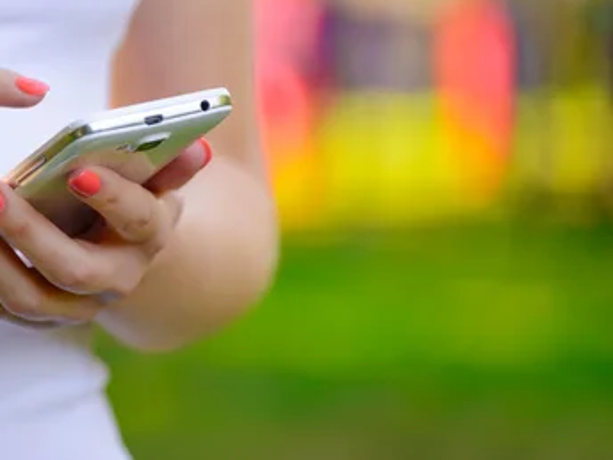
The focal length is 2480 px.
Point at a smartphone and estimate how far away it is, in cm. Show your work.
Location: (114, 150)
Opposite edges: (20, 195), (228, 95)
Apparent span = sqrt((228 - 20)^2 + (195 - 95)^2) = 231 px
Real span ≈ 9.6 cm
Depth = focal length * real span / apparent span = 2480 * 9.6 / 231 = 103.1 cm
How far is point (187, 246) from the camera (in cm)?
118.4
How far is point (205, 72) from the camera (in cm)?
125.5
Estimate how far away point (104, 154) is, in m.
1.031
